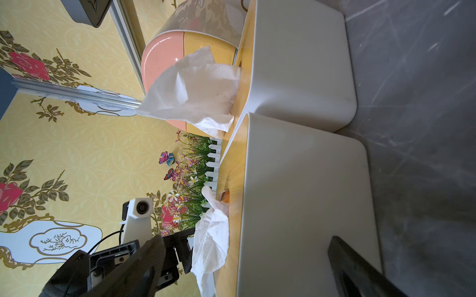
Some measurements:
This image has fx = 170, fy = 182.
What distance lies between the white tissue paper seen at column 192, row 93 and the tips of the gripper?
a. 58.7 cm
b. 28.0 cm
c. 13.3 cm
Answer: c. 13.3 cm
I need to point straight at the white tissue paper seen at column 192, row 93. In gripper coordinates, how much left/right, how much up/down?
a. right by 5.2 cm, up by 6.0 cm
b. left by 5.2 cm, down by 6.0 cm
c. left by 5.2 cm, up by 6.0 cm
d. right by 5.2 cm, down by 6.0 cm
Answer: c. left by 5.2 cm, up by 6.0 cm
